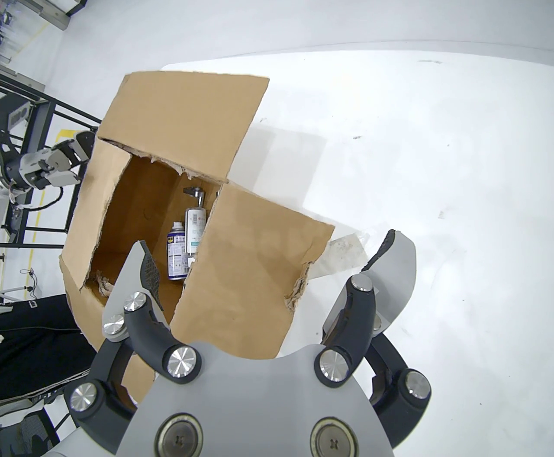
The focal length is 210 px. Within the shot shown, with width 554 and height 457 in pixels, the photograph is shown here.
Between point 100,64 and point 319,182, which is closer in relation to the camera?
point 319,182

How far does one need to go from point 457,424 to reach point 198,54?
2041mm

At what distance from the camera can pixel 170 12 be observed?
5.354 feet

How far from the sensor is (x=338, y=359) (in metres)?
0.058

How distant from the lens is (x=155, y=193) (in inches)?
18.42

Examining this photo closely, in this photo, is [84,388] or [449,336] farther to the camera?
[449,336]

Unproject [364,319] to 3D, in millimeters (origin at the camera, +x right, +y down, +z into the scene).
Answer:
(33, 33, 71)

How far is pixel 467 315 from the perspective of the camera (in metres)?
0.241

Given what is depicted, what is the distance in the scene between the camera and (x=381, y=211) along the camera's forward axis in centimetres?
29.5

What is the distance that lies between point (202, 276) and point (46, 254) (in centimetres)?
290.2

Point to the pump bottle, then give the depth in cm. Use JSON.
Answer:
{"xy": [196, 225], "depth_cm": 38.8}

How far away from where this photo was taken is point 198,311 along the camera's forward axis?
0.223 m

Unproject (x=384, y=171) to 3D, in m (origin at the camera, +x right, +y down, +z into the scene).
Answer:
(0.170, -0.077, 0.297)

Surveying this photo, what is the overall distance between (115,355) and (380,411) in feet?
0.303

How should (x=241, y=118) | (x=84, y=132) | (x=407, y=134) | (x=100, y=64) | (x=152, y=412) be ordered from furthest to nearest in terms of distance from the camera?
(x=100, y=64)
(x=84, y=132)
(x=407, y=134)
(x=241, y=118)
(x=152, y=412)

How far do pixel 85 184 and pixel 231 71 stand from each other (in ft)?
1.191

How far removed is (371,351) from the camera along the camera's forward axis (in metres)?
0.082

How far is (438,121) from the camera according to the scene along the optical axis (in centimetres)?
27.2
